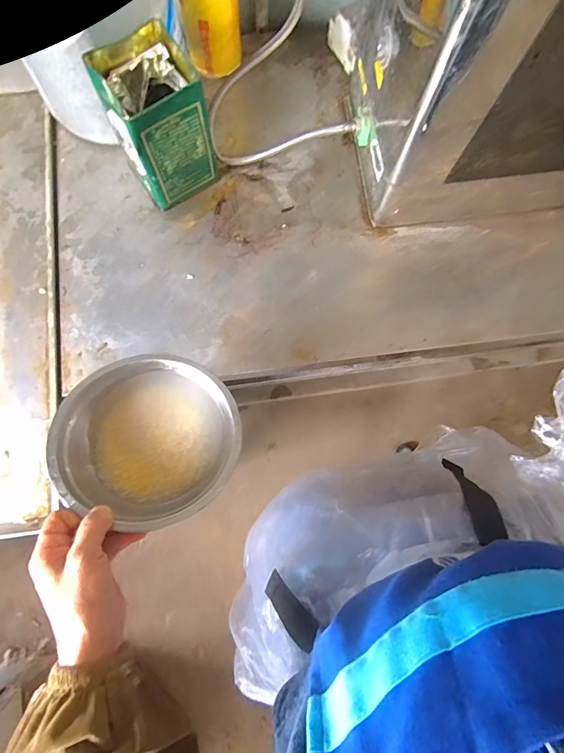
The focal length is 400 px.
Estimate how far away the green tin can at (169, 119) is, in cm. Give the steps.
Edge pixels: (122, 38), (199, 192)
Actual size ≈ 24.1 cm
Apparent size = √((199 - 122)² + (192 - 38)²) = 172 px
Distance from the camera = focal length × actual size / apparent size = 400 × 24.1 / 172 = 56.0 cm
